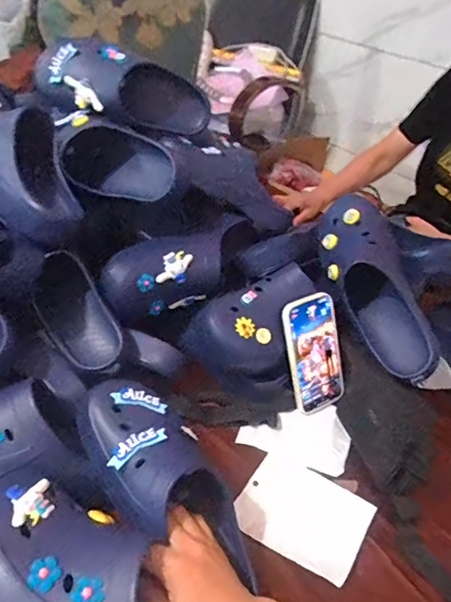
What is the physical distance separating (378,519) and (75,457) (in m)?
0.36

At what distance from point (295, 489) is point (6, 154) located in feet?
1.84

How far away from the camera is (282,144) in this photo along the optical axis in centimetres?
201.3

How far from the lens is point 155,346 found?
0.66 m

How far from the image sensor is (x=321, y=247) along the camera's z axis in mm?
751

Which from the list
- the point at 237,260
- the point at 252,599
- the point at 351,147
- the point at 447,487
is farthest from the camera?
the point at 351,147

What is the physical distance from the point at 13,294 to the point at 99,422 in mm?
201

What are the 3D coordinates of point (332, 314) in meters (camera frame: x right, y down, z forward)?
(0.155, 0.019, 0.687)

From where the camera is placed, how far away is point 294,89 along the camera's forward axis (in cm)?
189.3

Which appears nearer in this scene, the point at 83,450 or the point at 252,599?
the point at 252,599

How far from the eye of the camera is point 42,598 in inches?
14.85

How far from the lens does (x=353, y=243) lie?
0.71 meters

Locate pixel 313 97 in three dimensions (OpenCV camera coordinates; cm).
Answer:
(38.7, -89.7, 208.7)

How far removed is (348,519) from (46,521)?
13.68 inches

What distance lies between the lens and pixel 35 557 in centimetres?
39.7

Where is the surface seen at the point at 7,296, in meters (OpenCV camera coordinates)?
(-0.267, -0.006, 0.580)

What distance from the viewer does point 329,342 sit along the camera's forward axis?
0.69 meters

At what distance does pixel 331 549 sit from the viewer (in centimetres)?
54.0

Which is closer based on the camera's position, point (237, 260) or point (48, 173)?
point (48, 173)

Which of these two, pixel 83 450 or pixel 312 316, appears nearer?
pixel 83 450

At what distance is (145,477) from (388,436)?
33.0 centimetres

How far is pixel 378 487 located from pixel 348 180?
1079mm

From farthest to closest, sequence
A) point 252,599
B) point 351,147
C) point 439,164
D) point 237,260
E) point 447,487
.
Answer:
1. point 351,147
2. point 439,164
3. point 237,260
4. point 447,487
5. point 252,599
